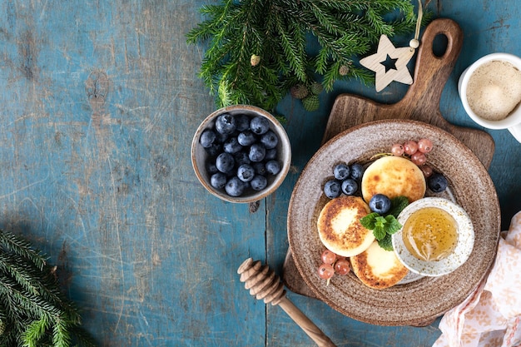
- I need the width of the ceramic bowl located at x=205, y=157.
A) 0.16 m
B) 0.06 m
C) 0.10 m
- C
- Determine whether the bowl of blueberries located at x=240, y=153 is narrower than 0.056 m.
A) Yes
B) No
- B
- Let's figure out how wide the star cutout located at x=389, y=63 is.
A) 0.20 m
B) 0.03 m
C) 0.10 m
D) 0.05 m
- D
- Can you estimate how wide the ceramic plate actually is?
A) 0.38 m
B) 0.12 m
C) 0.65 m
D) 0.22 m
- D
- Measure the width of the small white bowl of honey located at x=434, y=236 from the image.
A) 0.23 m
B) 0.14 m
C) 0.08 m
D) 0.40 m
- C
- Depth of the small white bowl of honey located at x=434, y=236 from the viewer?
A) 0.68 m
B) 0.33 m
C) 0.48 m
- A
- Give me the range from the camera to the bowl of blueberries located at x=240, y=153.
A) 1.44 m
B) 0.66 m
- B
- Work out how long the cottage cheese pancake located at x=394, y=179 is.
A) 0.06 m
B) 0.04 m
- A
